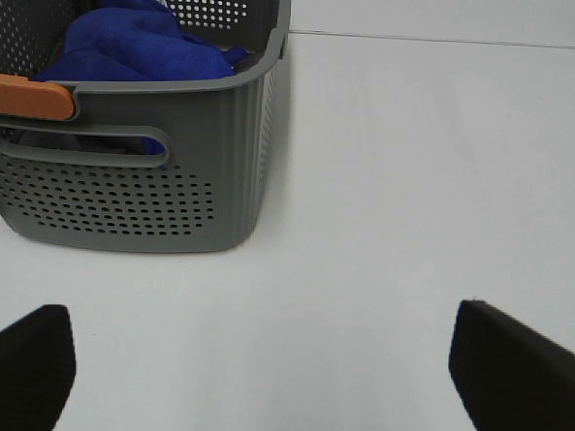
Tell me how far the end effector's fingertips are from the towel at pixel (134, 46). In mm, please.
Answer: Around 419 mm to the towel.
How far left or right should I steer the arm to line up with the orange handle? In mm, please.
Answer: Close to 143 mm left.
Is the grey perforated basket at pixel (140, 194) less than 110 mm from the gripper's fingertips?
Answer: no
